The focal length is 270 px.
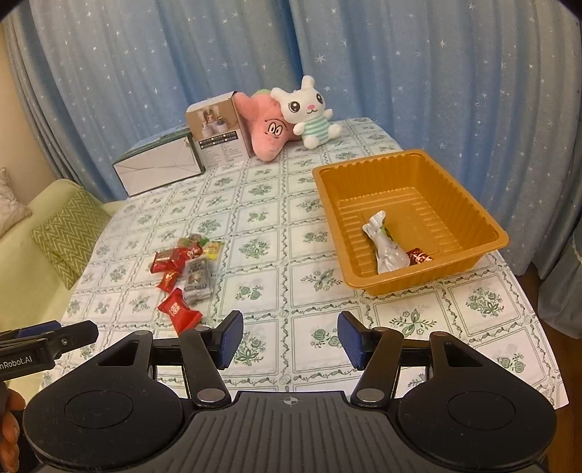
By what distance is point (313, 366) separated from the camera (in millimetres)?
281

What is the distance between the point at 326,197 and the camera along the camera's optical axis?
392 millimetres

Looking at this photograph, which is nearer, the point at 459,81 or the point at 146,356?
the point at 146,356

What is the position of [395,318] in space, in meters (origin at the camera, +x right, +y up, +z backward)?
(0.125, -0.078, -0.299)

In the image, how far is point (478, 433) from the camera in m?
0.037

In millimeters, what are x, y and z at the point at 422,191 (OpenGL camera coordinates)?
(239, 109, -445)

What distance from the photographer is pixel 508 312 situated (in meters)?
0.253

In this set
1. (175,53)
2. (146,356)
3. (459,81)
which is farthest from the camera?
(175,53)

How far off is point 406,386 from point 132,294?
17.72 inches

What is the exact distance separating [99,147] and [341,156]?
51.05 inches

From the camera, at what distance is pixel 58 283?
1047 mm

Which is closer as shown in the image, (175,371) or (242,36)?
(175,371)

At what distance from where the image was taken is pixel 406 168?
1.496 ft

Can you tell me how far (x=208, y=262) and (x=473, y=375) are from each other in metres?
0.410

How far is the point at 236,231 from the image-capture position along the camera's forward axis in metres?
0.490

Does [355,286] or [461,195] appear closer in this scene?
[355,286]

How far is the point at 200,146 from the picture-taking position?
0.686 meters

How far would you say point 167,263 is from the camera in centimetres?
43.6

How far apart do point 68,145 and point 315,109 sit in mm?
1408

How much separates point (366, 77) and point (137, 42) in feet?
2.883

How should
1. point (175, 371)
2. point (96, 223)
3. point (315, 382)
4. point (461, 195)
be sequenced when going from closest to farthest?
point (315, 382), point (175, 371), point (461, 195), point (96, 223)

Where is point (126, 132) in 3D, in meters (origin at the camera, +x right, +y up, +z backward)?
(-0.776, 0.568, -1.038)

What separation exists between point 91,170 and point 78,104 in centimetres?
41.8
